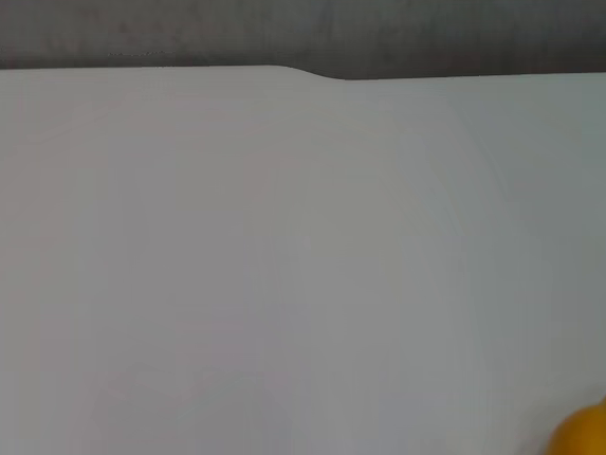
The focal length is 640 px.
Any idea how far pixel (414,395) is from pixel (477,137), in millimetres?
212 millimetres

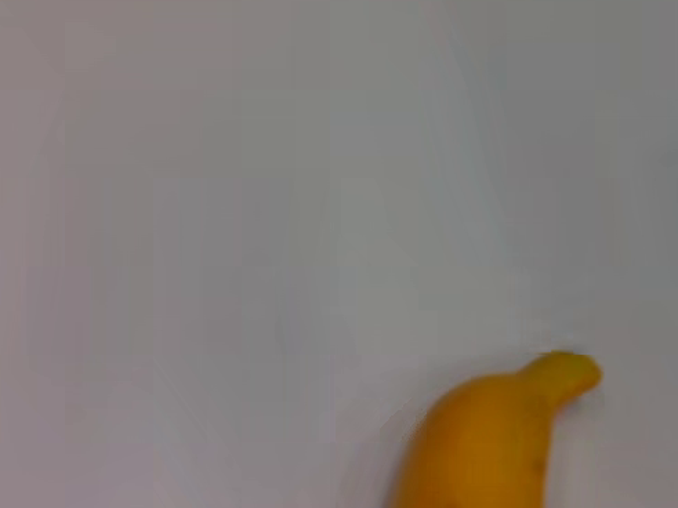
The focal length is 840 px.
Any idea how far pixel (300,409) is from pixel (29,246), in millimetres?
109 millimetres

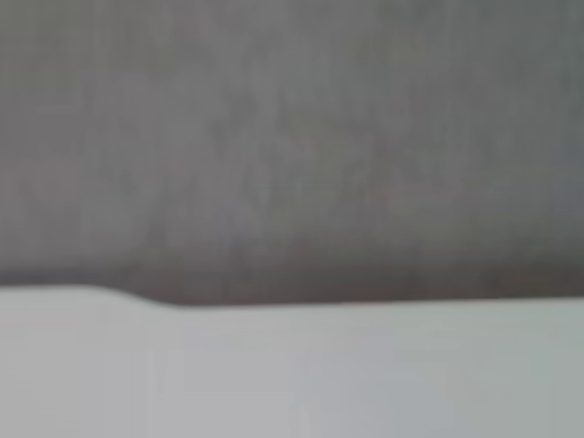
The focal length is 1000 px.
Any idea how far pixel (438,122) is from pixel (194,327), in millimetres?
172 millimetres

